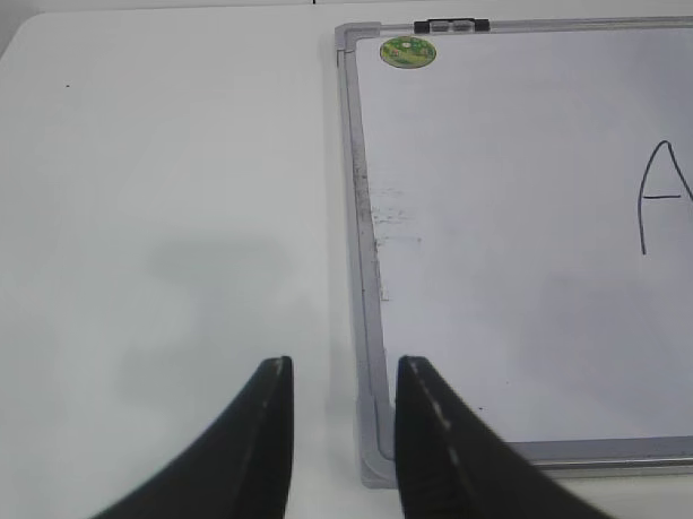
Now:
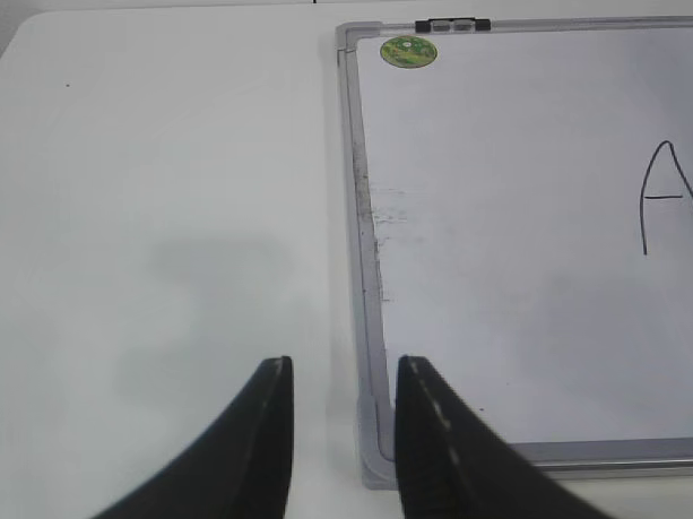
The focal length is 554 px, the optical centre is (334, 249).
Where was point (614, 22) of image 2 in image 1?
[613, 22]
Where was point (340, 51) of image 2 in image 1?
[340, 51]
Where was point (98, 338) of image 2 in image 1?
[98, 338]
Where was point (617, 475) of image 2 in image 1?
[616, 474]
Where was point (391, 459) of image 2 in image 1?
[391, 458]
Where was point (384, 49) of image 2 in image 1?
[384, 49]
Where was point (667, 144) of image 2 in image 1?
[665, 143]
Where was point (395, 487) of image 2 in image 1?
[394, 486]
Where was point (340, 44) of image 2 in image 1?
[340, 45]
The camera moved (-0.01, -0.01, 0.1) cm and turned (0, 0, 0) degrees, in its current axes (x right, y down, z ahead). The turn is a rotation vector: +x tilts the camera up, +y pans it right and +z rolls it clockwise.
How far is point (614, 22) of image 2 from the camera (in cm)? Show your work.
Match in image 1: (613, 22)
Lens distortion: small
With the camera's turn undone = (613, 22) rotated by (0, 0, 0) degrees = (613, 22)
Disparity in x = 613 - 614 = -1 px, too small to triangulate
Depth ~ 58.1 cm
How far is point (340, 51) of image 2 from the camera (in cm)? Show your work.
Match in image 1: (340, 51)
Lens distortion: small
With the camera's turn undone = (340, 51) rotated by (0, 0, 0) degrees = (340, 51)
Disparity in x = 340 - 340 = 0 px, too small to triangulate
Depth ~ 55.7 cm
